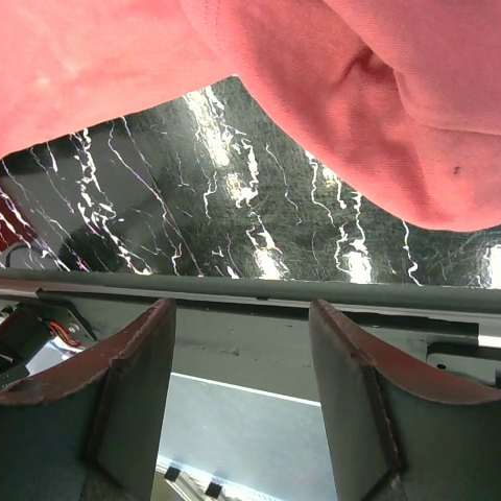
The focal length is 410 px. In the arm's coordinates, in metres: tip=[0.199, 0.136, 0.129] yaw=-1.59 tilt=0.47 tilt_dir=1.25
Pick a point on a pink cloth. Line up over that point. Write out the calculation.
Pink cloth: pixel (399, 115)
Where the gripper would land: (337, 159)
Offset right in the picture: about 0.029 m
Offset up in the picture: about 0.040 m
Picture right, in the arm's axes = (cos(yaw), sin(yaw)) = (cos(-1.59), sin(-1.59)) = (-0.019, -1.000)
Picture up, in the arm's axes = (-sin(yaw), cos(yaw)) = (1.000, -0.019)
Move = offset right * picture right + offset up * picture up = 0.029 * (-0.019, -1.000) + 0.040 * (1.000, -0.019) = (0.039, -0.030) m
Target = tip + move = (0.199, 0.136) + (0.039, -0.030) = (0.238, 0.106) m
Length of the move = sqrt(0.039^2 + (-0.030)^2) = 0.049 m
Lined up before moving (within 0.02 m)? 0.049 >= 0.02, so no
